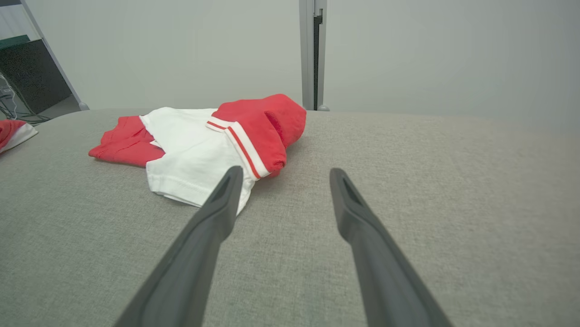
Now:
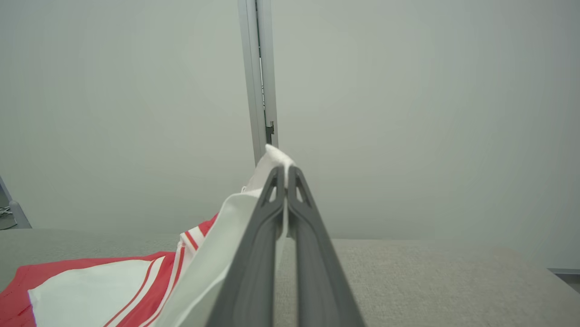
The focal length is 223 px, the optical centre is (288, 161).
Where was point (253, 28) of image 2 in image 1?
out of view
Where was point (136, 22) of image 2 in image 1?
out of view
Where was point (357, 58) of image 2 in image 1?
out of view
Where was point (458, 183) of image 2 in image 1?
[502, 78]
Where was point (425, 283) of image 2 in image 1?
[459, 128]
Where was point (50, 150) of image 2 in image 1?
[100, 49]
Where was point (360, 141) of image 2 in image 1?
[407, 28]
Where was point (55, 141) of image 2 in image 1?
[104, 38]
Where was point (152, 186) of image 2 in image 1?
[197, 82]
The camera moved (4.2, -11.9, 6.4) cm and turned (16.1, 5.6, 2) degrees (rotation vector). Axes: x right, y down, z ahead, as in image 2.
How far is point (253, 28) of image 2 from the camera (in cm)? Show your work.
Match in image 1: out of view, so can't triangulate
Depth: about 51.1 cm
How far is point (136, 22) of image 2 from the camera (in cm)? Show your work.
Match in image 1: out of view, so can't triangulate
Depth: about 53.2 cm
